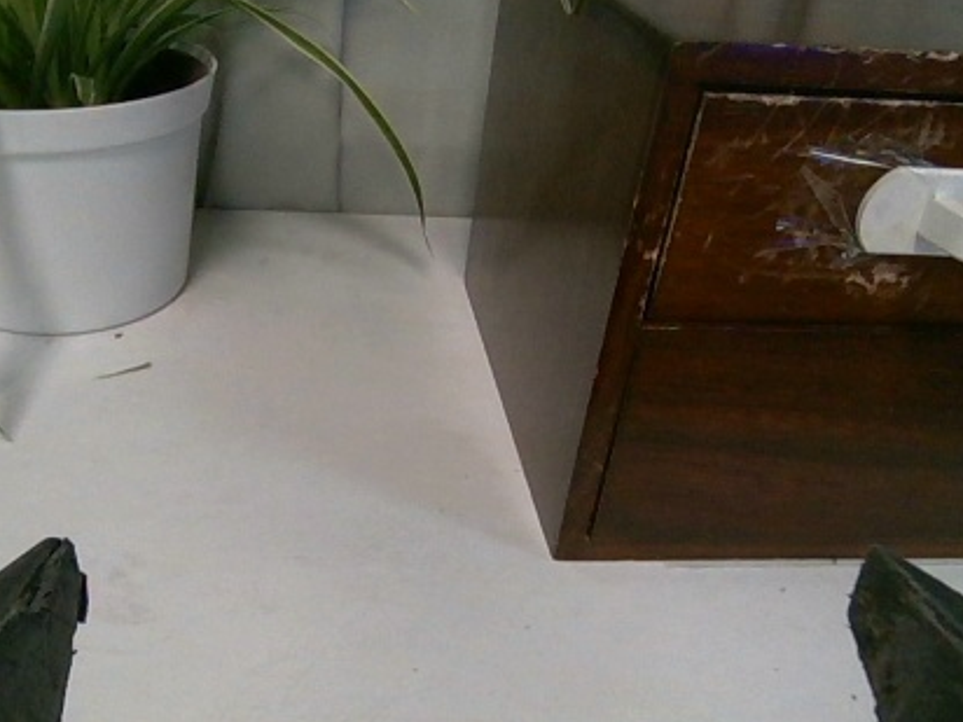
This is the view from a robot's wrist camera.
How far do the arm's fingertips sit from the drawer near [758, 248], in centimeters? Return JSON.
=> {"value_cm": 24.5}
